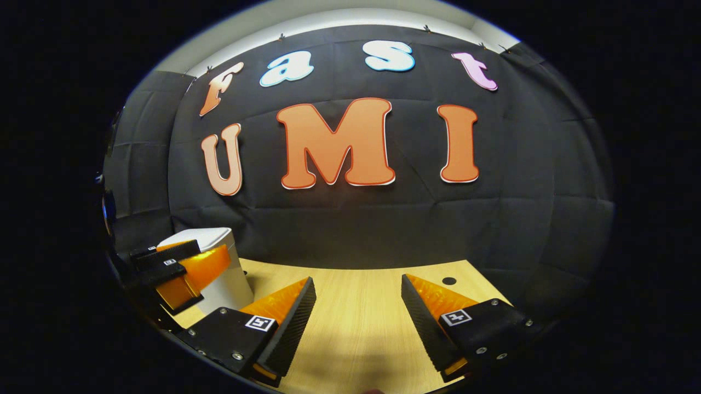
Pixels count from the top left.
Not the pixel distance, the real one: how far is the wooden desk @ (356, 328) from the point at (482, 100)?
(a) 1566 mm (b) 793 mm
(b) 793 mm
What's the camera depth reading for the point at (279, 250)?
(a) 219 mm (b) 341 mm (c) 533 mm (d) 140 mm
(c) 533 mm
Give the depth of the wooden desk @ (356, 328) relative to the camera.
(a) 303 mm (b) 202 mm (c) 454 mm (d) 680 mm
(a) 303 mm
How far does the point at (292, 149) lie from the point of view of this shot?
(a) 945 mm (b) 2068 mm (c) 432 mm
(c) 432 mm
